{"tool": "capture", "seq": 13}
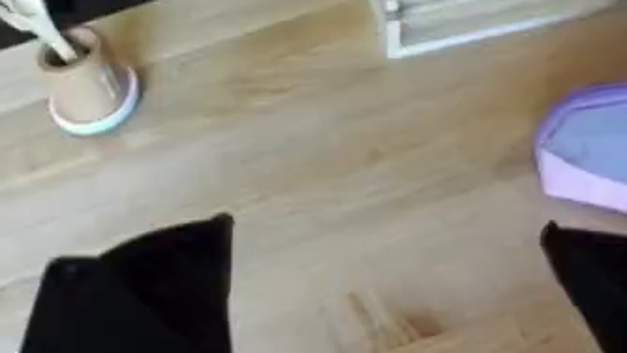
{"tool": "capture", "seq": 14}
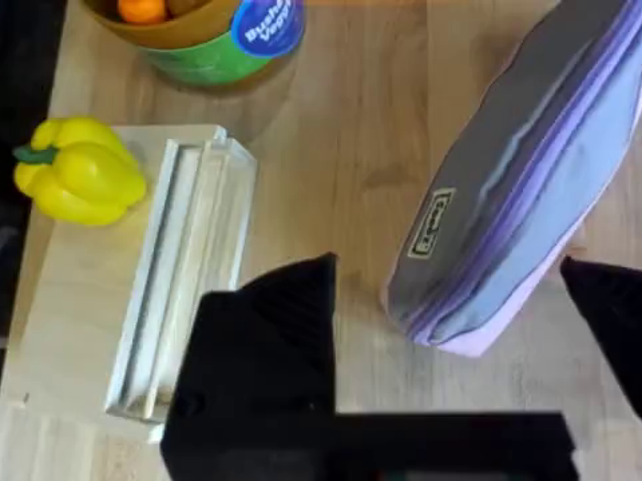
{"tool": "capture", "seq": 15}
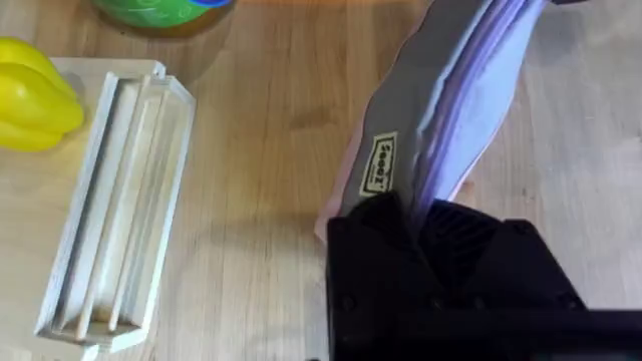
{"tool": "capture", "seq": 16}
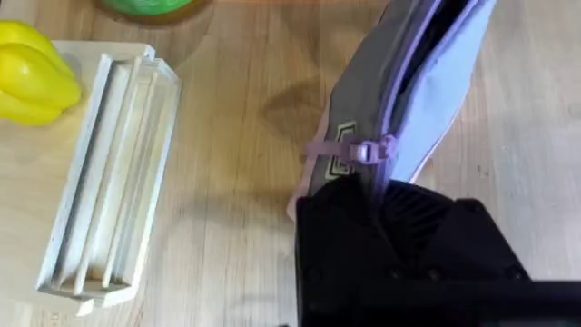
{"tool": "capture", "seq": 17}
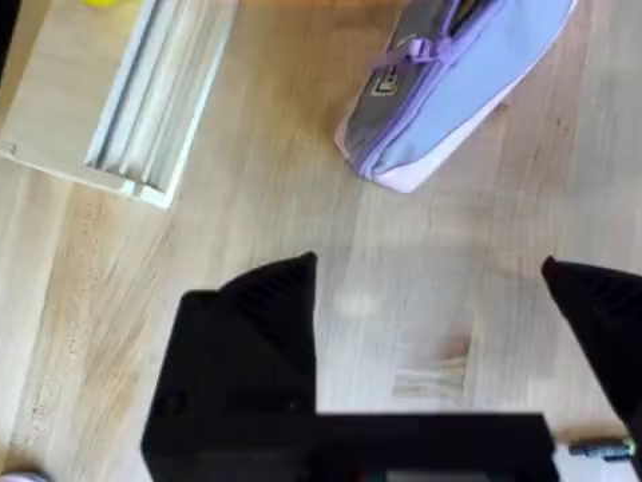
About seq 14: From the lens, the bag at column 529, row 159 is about 203 mm away.
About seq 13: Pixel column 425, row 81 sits 536 mm from the camera.
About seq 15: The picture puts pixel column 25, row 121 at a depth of 196 mm.
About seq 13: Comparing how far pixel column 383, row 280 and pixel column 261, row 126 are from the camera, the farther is pixel column 261, row 126.
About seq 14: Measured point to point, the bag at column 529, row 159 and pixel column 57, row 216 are 243 mm apart.
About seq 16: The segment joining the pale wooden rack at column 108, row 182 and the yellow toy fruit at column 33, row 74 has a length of 88 mm.
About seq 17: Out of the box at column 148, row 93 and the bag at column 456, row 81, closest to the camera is the bag.
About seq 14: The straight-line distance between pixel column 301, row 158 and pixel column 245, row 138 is 49 mm.
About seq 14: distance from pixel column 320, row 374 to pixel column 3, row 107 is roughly 1863 mm
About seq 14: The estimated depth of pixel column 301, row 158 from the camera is 350 mm.
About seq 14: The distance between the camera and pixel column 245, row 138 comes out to 366 mm.
